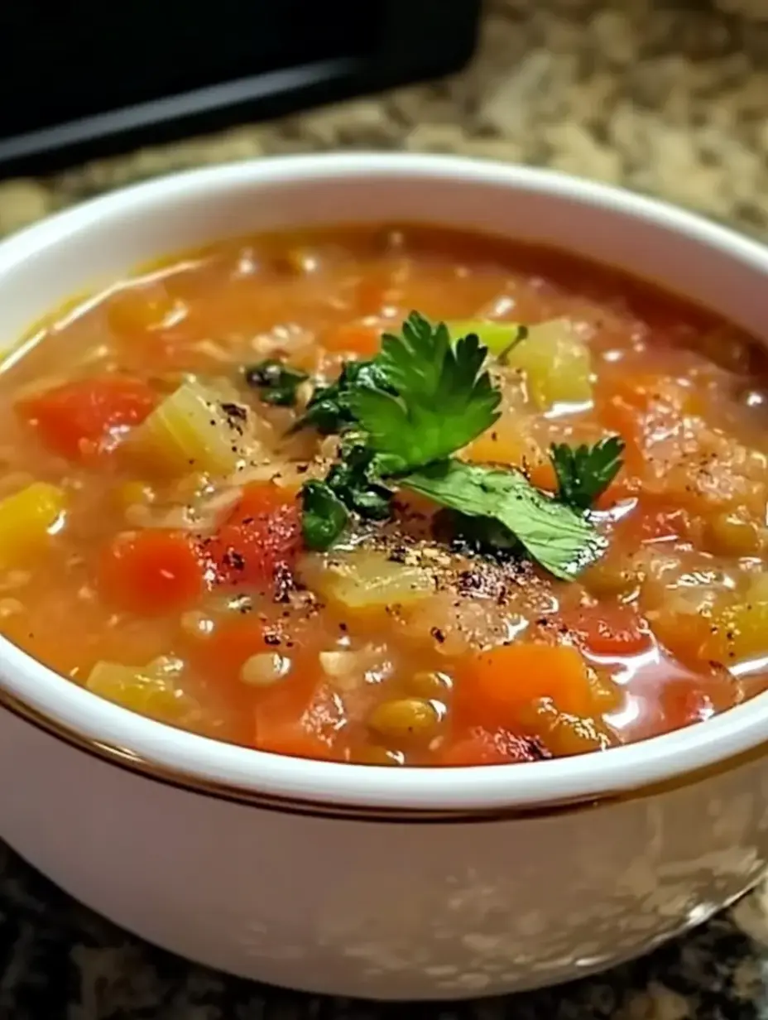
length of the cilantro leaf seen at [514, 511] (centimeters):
3
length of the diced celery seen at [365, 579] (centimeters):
2
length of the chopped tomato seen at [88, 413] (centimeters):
2
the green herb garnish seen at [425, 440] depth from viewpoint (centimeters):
39
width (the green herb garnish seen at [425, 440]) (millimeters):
44
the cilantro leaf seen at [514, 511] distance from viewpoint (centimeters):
38
